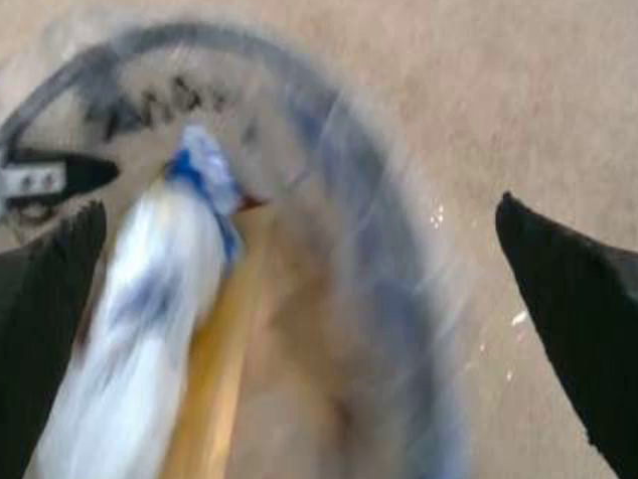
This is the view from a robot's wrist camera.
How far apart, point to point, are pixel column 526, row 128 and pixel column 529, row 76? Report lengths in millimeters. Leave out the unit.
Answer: 76
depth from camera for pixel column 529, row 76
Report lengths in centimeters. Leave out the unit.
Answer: 72.8
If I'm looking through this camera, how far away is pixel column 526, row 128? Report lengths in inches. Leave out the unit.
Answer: 27.1
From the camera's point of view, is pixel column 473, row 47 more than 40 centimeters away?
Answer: yep
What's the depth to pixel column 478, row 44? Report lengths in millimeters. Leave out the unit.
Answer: 761
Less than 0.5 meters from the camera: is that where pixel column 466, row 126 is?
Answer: nope
